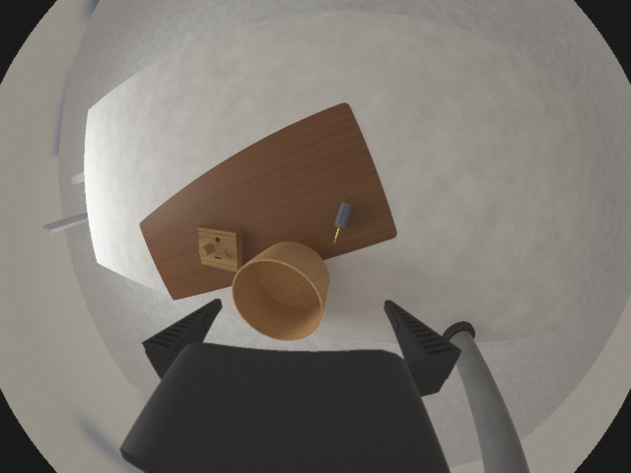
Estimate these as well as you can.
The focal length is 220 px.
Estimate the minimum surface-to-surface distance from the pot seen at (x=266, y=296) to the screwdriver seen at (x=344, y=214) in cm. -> ~4.2 cm
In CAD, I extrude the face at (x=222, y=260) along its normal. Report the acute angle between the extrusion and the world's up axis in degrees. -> ~2 deg
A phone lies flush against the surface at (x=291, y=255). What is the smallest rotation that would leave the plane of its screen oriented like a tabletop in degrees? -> ~88 deg
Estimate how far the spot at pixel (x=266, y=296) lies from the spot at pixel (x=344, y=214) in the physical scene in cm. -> ~25.4 cm
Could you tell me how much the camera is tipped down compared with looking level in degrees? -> ~71 deg
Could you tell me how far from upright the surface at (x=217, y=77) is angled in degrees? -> ~90 deg
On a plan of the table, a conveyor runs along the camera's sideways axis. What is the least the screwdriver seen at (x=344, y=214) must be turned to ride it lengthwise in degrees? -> ~74 deg
